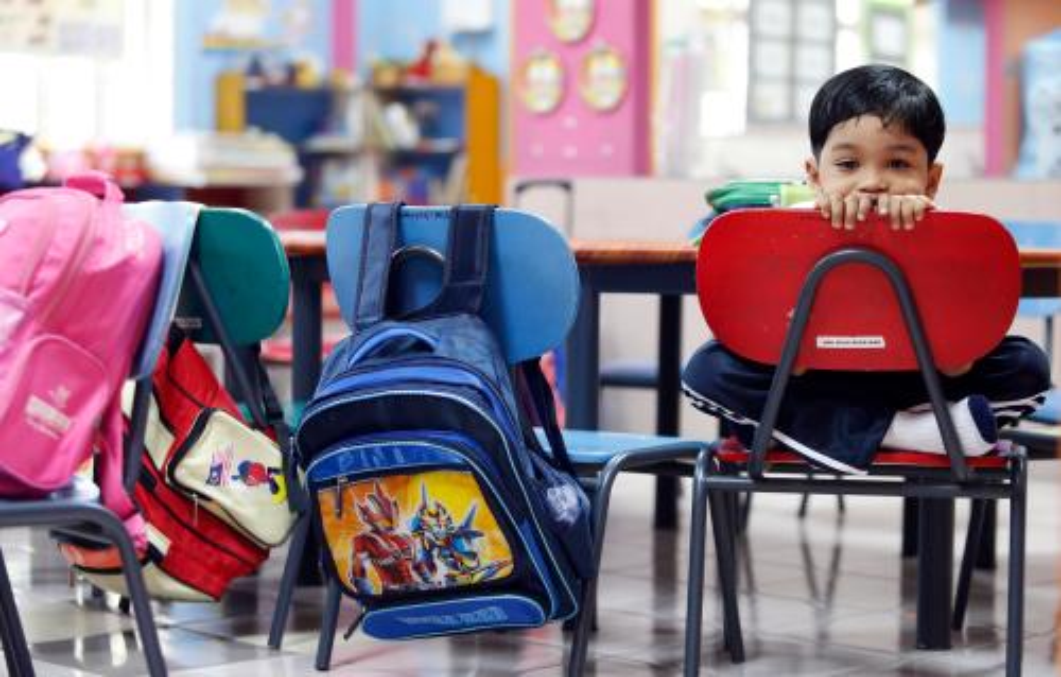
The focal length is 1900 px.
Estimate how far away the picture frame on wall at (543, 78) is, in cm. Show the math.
Edges: (539, 49), (539, 115)
True span ~ 25.5 cm
Apparent span = 115 - 49 = 66 px
Distance = focal length * true span / apparent span = 1900 * 25.5 / 66 = 734.1 cm
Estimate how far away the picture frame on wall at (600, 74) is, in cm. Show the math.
Edges: (603, 44), (603, 113)
True span ~ 26.2 cm
Apparent span = 113 - 44 = 69 px
Distance = focal length * true span / apparent span = 1900 * 26.2 / 69 = 721.4 cm
